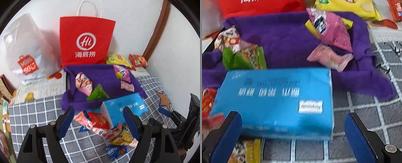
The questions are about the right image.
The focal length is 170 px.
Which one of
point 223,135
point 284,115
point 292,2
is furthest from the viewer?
point 292,2

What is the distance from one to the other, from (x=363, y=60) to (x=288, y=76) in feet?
0.416

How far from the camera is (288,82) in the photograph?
0.676 ft

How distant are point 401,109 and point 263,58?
0.844 ft

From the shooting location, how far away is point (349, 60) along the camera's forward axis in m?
0.286

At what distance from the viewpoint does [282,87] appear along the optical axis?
0.663 feet

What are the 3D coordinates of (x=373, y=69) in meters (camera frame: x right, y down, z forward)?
(0.107, -0.017, 0.233)

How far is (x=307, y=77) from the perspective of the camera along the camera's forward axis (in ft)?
0.686

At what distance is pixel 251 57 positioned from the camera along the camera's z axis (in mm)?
282

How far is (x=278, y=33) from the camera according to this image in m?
0.381

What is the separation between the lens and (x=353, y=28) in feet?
1.079

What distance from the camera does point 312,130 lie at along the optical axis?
17.5cm

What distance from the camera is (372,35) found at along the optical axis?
0.351 meters

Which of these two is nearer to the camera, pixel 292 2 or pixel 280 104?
pixel 280 104

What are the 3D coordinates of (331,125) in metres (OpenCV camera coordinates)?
(0.031, 0.047, 0.170)

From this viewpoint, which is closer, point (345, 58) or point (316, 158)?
point (316, 158)

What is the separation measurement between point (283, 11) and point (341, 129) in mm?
316

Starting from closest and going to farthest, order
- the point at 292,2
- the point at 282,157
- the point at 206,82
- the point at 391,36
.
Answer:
the point at 282,157
the point at 206,82
the point at 391,36
the point at 292,2

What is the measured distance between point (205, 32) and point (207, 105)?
0.314 m

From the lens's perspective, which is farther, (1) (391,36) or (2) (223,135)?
(1) (391,36)

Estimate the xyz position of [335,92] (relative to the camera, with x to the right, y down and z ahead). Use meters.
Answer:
(0.054, 0.018, 0.261)

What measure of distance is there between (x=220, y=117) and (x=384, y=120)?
0.729 ft

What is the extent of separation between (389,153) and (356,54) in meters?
0.230
